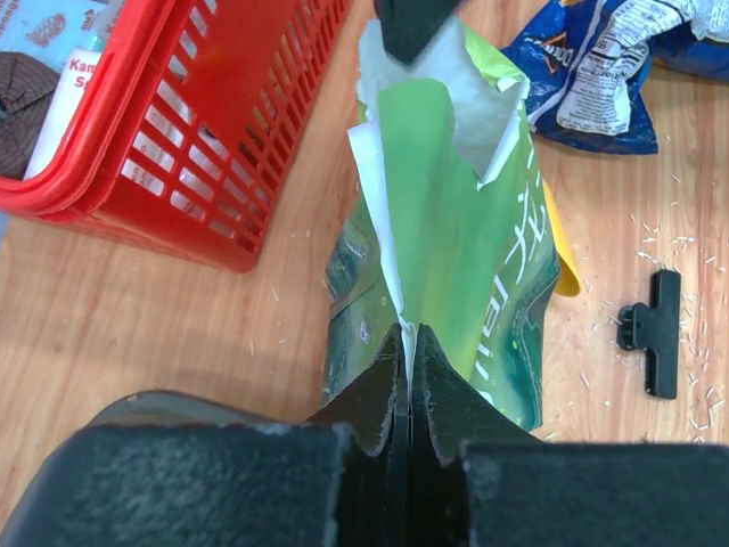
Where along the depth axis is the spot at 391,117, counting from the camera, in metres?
0.146 metres

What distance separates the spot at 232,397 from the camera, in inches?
16.6 inches

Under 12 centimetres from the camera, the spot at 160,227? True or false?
false

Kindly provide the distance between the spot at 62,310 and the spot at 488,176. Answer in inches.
17.6 inches

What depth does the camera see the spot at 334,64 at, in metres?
0.495 metres

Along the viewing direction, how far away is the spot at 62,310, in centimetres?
47.6 centimetres

